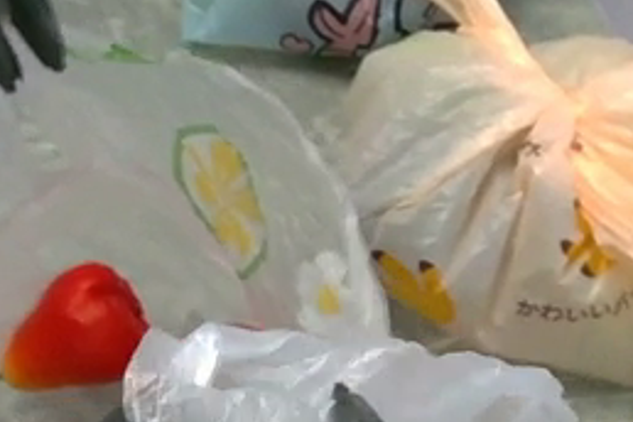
Q: Moving the red fruit seen at (x=82, y=329) which way, right or left, would make it more off-centre in the picture?
A: Left.
Q: Would a gripper starting at the left edge of the image have less or more risk of hitting the red fruit seen at (x=82, y=329) than one at the right edge?
A: More.
